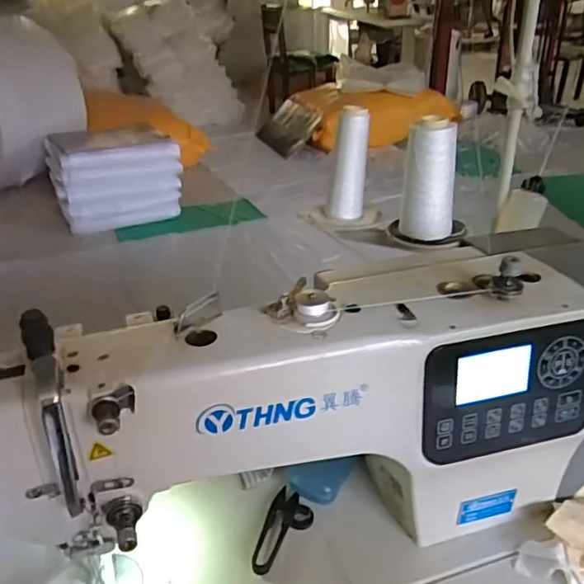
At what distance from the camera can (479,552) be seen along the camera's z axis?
0.526 m

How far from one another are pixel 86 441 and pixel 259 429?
4.47 inches

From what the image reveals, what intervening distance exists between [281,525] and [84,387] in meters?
0.260

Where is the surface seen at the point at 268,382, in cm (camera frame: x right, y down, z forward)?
(-1.6, 6.1, 40.3)

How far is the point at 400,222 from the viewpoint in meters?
0.882

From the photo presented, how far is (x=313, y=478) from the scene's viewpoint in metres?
0.575

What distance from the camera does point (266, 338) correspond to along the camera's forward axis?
41.4 cm

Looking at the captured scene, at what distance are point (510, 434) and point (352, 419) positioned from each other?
0.137 m

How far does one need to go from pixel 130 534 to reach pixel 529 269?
1.222ft

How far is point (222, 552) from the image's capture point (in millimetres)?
521

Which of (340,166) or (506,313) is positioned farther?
(340,166)

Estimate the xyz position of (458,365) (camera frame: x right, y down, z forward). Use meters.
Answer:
(0.121, 0.054, 0.433)

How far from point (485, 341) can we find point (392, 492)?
0.186 metres

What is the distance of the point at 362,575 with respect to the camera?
0.504m

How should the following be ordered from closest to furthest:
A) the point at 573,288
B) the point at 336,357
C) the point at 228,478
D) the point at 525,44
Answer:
the point at 336,357, the point at 573,288, the point at 228,478, the point at 525,44

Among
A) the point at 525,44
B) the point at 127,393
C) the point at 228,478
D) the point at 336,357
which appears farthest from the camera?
the point at 525,44

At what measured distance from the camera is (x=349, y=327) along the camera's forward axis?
42.7cm

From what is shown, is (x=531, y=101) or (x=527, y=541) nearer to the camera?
(x=527, y=541)

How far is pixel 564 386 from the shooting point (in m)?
0.466

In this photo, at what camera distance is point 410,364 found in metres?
0.423

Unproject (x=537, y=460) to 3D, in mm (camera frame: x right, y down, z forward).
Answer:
(219, 150, 528)

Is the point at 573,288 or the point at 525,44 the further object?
the point at 525,44

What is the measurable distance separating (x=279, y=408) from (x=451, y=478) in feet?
0.595
